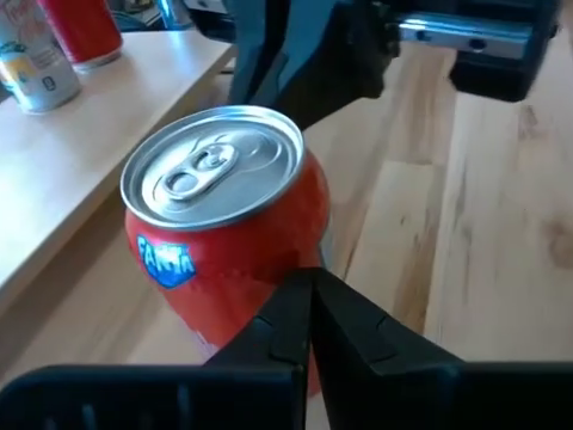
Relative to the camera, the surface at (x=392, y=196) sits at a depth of 26 cm.
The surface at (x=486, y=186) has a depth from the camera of 25 cm.
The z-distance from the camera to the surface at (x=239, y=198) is 10 cm.
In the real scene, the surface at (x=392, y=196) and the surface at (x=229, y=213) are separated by 19 cm, point to point.
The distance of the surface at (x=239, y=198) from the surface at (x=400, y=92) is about 30 cm.
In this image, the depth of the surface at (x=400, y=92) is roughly 35 cm.
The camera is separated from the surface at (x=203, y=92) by 34 cm.
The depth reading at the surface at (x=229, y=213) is 10 cm.
